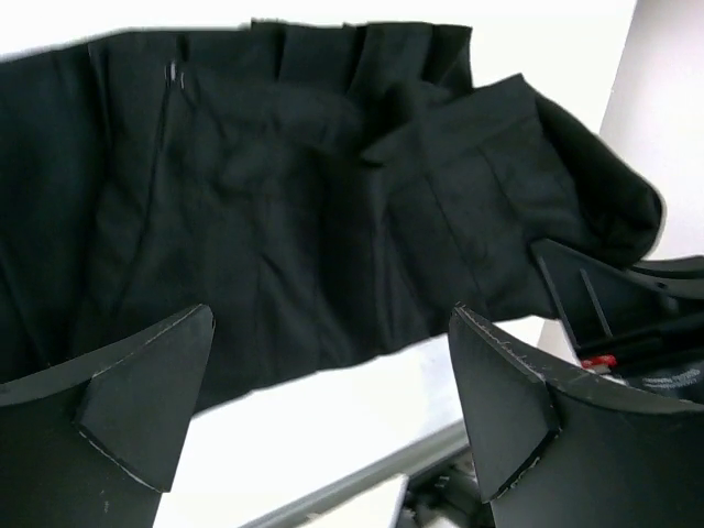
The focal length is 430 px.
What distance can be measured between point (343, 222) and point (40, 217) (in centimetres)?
15.5

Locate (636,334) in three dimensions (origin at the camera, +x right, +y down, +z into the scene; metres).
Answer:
(0.190, 0.043, 0.277)

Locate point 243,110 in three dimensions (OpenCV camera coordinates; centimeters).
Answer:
(-5.5, -8.6, 23.5)

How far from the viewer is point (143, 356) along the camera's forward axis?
0.332 feet

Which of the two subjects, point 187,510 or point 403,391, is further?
point 403,391

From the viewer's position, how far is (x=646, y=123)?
0.69 metres

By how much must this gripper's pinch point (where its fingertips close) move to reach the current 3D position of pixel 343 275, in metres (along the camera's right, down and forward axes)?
(0.005, -0.012, 0.126)

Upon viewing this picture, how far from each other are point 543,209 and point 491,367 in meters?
0.22

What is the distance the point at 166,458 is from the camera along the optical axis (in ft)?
0.37

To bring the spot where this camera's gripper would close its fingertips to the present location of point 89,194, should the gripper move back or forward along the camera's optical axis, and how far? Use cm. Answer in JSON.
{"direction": "forward", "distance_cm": 4.8}

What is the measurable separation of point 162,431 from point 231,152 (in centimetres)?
16.3

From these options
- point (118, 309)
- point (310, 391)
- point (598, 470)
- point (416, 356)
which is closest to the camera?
point (598, 470)

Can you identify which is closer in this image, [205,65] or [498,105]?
[205,65]

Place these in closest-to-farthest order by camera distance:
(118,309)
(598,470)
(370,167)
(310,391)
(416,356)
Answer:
(598,470)
(118,309)
(370,167)
(310,391)
(416,356)

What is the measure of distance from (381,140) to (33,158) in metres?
0.18

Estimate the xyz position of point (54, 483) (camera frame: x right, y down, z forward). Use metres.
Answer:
(-0.048, 0.036, 0.071)

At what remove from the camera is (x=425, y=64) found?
29.5 centimetres

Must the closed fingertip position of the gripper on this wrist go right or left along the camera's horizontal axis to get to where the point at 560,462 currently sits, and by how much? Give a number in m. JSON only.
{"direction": "right", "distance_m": 0.042}

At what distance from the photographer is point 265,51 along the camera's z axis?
23.7cm

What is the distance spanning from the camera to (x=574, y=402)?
6.9cm

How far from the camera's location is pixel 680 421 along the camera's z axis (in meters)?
0.05

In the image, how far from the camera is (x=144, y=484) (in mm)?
102

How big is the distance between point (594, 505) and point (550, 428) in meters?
0.01

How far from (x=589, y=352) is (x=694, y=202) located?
52.3 centimetres

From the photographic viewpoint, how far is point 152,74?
0.652 feet

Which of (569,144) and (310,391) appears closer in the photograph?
(569,144)

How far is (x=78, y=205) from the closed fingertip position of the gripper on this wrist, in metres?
0.13
